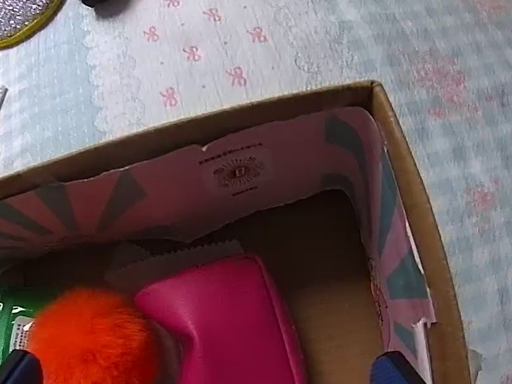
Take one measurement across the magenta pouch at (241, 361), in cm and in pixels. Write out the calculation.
Physical size ~ 5.6 cm
Edge pixels: (178, 375), (300, 349)
Apparent size = sqrt((300 - 178)**2 + (375 - 349)**2) = 125 px
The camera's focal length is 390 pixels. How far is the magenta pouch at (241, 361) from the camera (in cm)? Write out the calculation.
Depth = focal length * physical size / apparent size = 390 * 5.6 / 125 = 17.5 cm
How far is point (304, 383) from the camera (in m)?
0.164
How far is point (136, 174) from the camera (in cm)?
15.0
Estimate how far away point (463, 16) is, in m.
0.201
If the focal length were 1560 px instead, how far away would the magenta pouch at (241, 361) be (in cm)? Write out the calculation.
Depth = focal length * physical size / apparent size = 1560 * 5.6 / 125 = 69.9 cm
